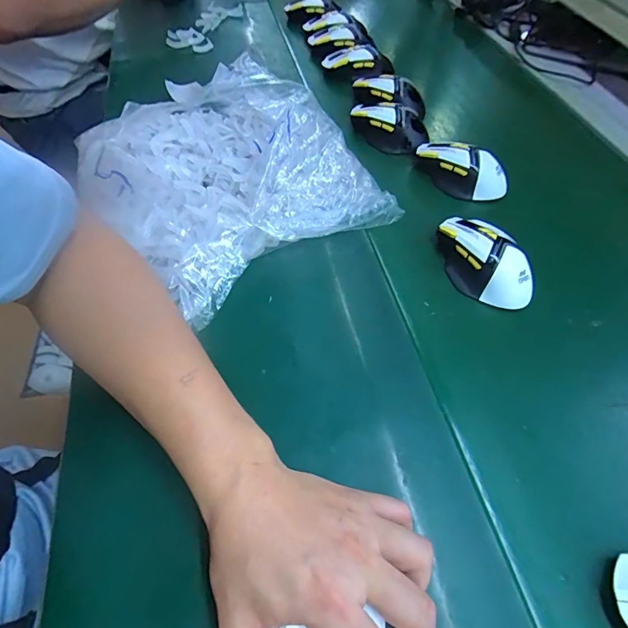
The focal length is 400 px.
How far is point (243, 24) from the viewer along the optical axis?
77.2cm

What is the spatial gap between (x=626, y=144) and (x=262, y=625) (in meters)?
0.73

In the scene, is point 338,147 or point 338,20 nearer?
point 338,147

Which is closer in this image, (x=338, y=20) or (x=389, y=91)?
(x=389, y=91)

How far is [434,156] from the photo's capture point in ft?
1.65

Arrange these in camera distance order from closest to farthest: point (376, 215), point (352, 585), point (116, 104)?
point (352, 585)
point (376, 215)
point (116, 104)

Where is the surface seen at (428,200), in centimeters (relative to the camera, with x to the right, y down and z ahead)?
(14.3, -14.3, 49.9)

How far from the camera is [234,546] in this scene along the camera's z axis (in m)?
0.23

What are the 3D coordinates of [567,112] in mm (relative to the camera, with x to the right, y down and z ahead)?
(391, -312, 615)

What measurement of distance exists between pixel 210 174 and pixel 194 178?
0.02m

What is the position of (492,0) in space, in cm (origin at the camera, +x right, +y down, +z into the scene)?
(38.8, -68.1, 86.5)

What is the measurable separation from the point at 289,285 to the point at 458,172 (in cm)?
26.3

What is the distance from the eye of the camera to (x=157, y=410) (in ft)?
0.88

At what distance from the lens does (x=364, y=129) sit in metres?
0.55

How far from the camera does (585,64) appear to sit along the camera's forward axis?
704 mm

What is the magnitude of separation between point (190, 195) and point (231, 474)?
0.32 meters

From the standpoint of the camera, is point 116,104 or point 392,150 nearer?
point 392,150

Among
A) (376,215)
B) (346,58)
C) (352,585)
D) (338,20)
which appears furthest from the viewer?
(338,20)

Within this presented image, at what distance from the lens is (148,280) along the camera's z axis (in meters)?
0.30

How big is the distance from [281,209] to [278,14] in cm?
63.3

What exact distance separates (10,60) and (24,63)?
0.02 meters

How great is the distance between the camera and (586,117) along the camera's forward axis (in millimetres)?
597

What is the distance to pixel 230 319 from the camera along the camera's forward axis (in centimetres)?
37.7
